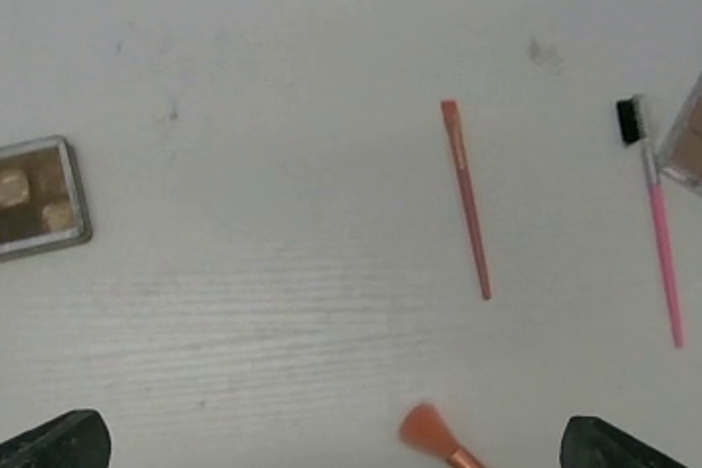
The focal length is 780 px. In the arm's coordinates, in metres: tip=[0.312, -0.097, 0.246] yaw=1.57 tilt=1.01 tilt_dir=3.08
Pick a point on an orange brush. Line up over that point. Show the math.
Orange brush: pixel (425, 431)
Where the gripper would land: (304, 434)
Offset right in the image ~ 0.058 m
Offset up in the image ~ 0.002 m
Image right, in the arm's axes = (cos(yaw), sin(yaw)) = (cos(1.57), sin(1.57)) = (0.001, 1.000)
Image up, in the arm's axes = (-sin(yaw), cos(yaw)) = (-1.000, 0.001)
Move = offset right * image right + offset up * image up = 0.058 * (0.001, 1.000) + 0.002 * (-1.000, 0.001) = (-0.002, 0.058) m
Goal = tip + move = (0.312, -0.097) + (-0.002, 0.058) = (0.310, -0.039) m
Distance to move = sqrt((-0.002)**2 + 0.058**2) = 0.058 m
Already lined up (within 0.02 m)? 0.058 >= 0.02, so no
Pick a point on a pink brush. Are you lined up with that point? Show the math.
Pink brush: pixel (633, 127)
Where the gripper would land: (304, 434)
Offset right in the image ~ 0.167 m
Offset up in the image ~ 0.158 m
Image right, in the arm's axes = (cos(yaw), sin(yaw)) = (cos(1.57), sin(1.57)) = (0.001, 1.000)
Image up, in the arm's axes = (-sin(yaw), cos(yaw)) = (-1.000, 0.001)
Move = offset right * image right + offset up * image up = 0.167 * (0.001, 1.000) + 0.158 * (-1.000, 0.001) = (-0.158, 0.167) m
Goal = tip + move = (0.312, -0.097) + (-0.158, 0.167) = (0.154, 0.070) m
Distance to move = sqrt((-0.158)**2 + 0.167**2) = 0.230 m
Lined up (within 0.02 m)? 0.230 >= 0.02, so no
